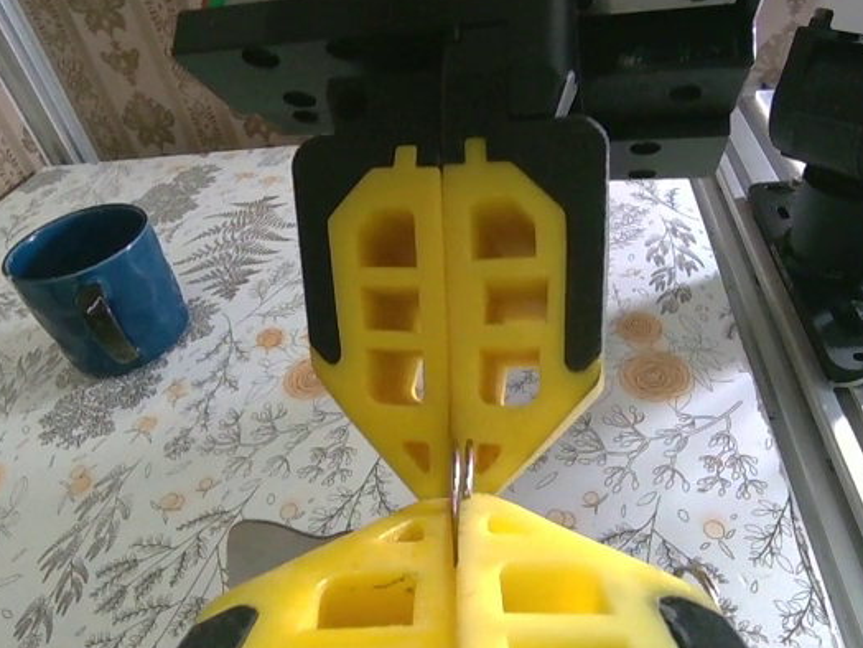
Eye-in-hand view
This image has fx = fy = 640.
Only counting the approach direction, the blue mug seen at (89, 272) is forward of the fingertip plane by 26.9 cm.
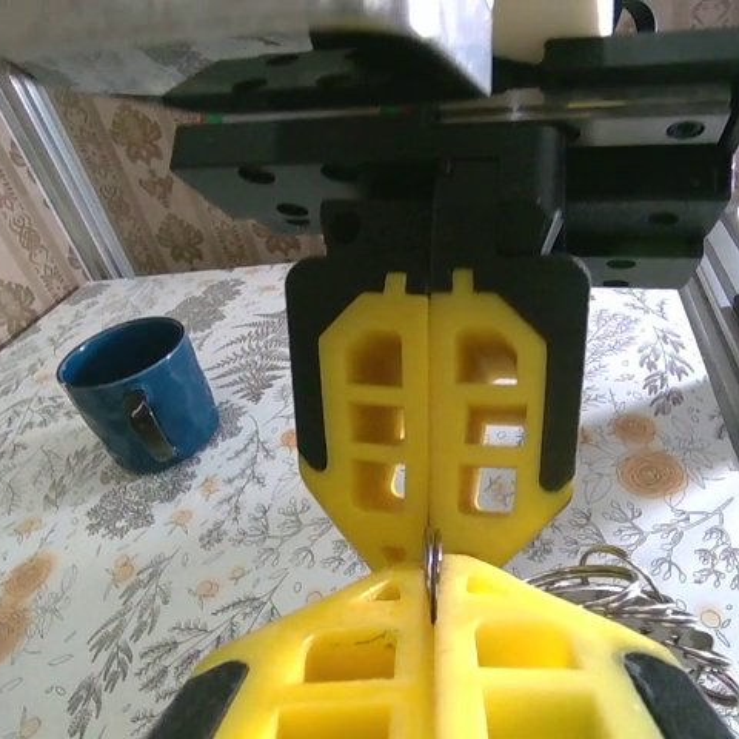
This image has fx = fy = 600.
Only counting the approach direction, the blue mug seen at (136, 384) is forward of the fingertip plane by 27.4 cm.
